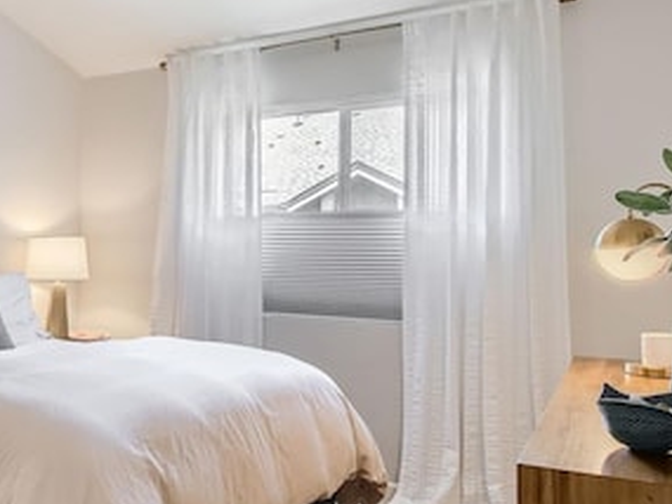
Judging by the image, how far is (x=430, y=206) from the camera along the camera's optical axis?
3.57 metres

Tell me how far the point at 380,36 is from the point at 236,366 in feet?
6.98

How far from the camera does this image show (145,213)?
4361 mm

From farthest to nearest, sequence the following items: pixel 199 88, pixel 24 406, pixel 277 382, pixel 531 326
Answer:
pixel 199 88
pixel 531 326
pixel 277 382
pixel 24 406

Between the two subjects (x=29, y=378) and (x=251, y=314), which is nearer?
(x=29, y=378)

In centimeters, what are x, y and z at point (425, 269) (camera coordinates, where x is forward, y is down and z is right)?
(356, 8, 40)

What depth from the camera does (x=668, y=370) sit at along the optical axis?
2.33m

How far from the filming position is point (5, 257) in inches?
156

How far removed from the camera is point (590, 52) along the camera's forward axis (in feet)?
11.3

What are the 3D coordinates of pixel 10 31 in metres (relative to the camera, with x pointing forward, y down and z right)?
(3.99, -1.34, -1.96)

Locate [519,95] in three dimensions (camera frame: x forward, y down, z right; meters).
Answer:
(3.42, -0.70, 0.79)

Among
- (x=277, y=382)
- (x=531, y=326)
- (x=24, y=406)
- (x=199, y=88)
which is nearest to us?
(x=24, y=406)

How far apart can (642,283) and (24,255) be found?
10.7 ft

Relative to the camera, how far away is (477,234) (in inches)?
137

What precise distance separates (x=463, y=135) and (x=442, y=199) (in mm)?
311

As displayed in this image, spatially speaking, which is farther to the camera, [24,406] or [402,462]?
[402,462]

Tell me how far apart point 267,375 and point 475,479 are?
58.0 inches

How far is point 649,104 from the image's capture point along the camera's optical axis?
3341mm

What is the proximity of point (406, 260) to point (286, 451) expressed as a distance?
1525 millimetres

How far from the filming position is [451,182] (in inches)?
139

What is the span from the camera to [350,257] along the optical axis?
12.7 ft

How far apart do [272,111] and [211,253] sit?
88cm

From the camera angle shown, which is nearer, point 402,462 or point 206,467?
point 206,467
